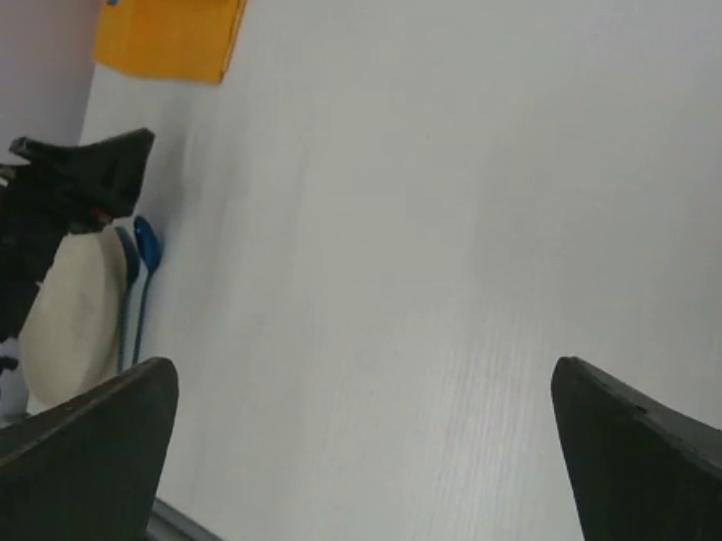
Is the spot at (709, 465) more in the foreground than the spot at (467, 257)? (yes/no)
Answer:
Yes.
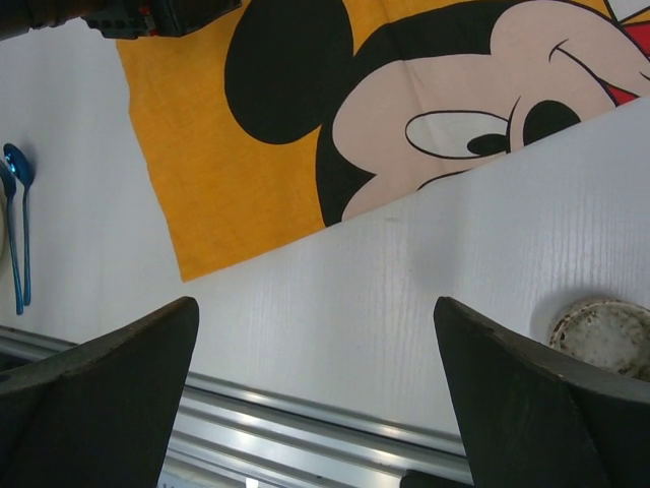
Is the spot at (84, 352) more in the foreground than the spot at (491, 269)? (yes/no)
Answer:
Yes.
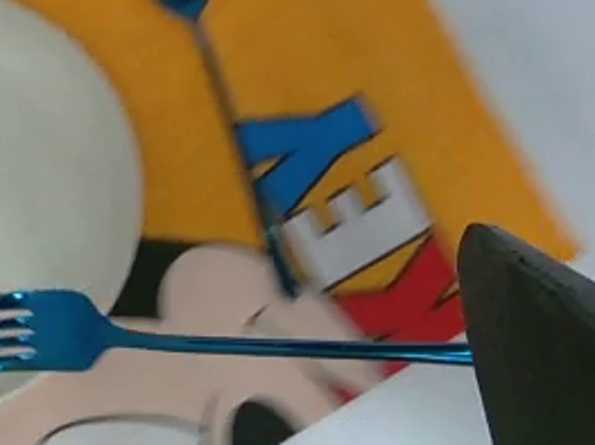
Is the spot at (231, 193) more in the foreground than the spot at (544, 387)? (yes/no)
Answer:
No.
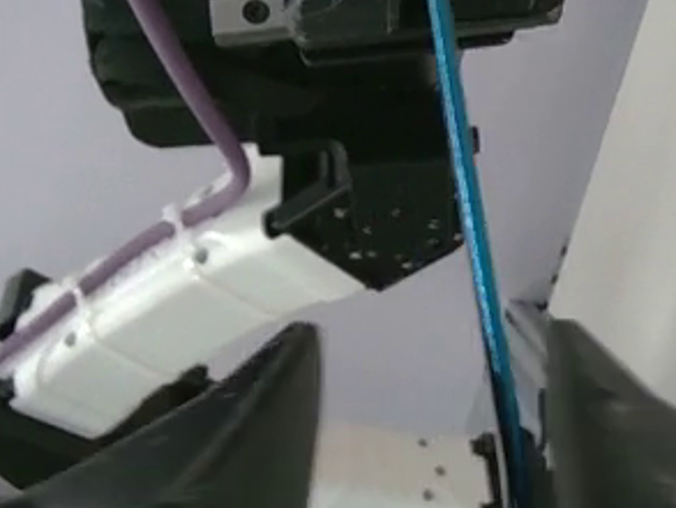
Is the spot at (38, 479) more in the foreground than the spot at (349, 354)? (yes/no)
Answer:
Yes.
